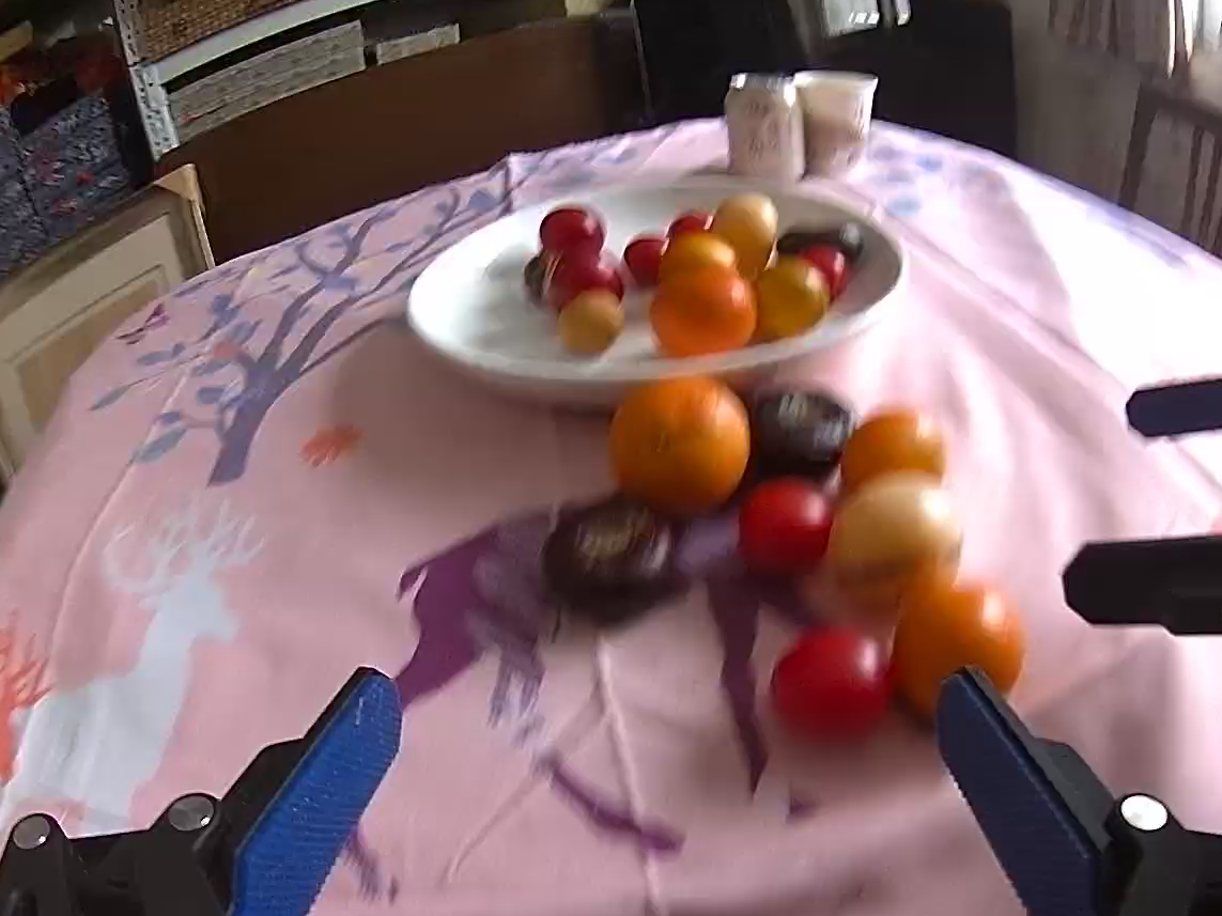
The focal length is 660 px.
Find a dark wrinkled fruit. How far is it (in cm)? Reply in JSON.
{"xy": [607, 557], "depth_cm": 19.4}
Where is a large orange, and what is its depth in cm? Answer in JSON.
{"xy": [678, 437], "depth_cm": 20.4}
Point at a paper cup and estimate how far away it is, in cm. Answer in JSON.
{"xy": [833, 99], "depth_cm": 46.0}
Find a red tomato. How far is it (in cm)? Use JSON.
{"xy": [833, 678], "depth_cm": 15.4}
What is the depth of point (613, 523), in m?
0.20
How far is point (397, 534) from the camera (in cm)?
23.6
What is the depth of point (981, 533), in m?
0.21
